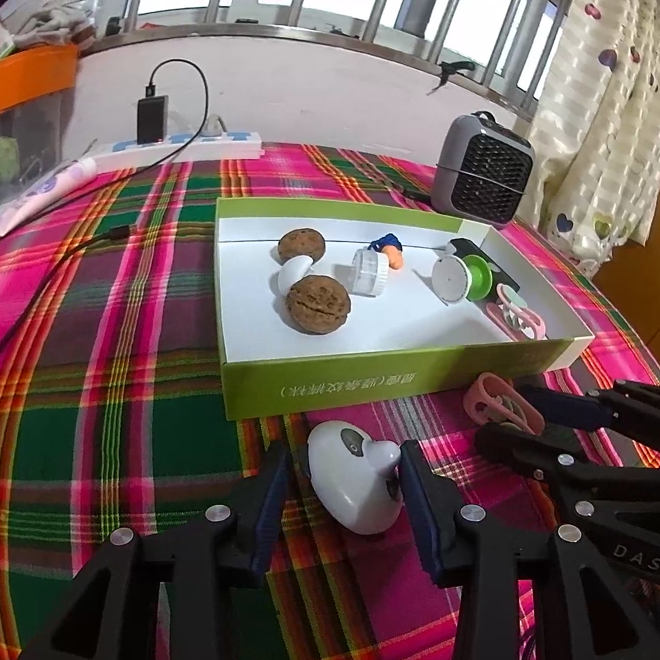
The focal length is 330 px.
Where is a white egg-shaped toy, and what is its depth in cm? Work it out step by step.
Pixel: (297, 265)
Edges: (278, 286), (309, 255)
Apparent size = sqrt((309 - 278)^2 + (286 - 255)^2) = 44 px
Physical size ≈ 2.4 cm
Distance from the camera = focal length * physical size / apparent size = 330 * 2.4 / 44 = 18.0 cm
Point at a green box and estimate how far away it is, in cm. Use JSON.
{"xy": [276, 370], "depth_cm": 11.1}
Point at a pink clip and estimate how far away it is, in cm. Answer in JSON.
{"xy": [491, 399], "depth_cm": 15.0}
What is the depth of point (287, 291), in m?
0.173
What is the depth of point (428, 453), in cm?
14.2
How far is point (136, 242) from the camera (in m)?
0.195
